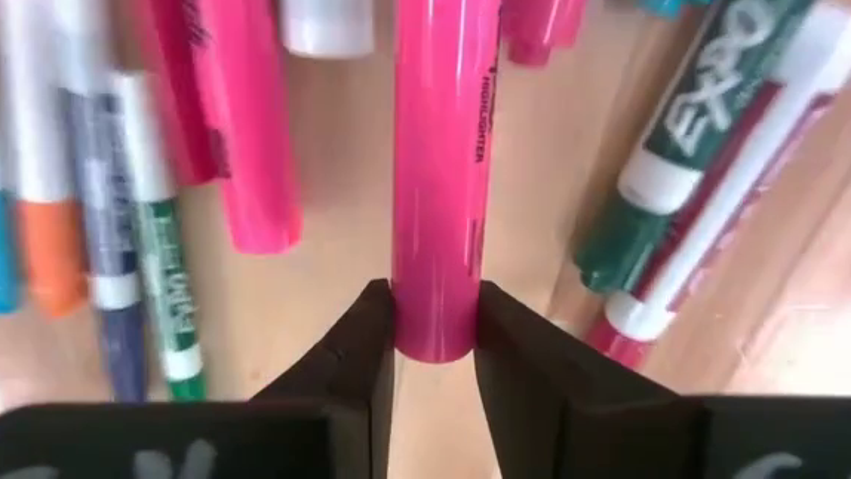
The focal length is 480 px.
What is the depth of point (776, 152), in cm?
11.2
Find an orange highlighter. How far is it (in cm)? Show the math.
Position in the image: (46, 205)
Edges: (11, 144), (69, 138)
Span in the image = sqrt((69 - 11)^2 + (144 - 138)^2) = 58 px
Actual span ≈ 1.3 cm
Distance from the camera = focal length * actual span / span in the image = 480 * 1.3 / 58 = 10.8 cm
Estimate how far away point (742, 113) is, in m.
0.11
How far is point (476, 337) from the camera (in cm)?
9.4
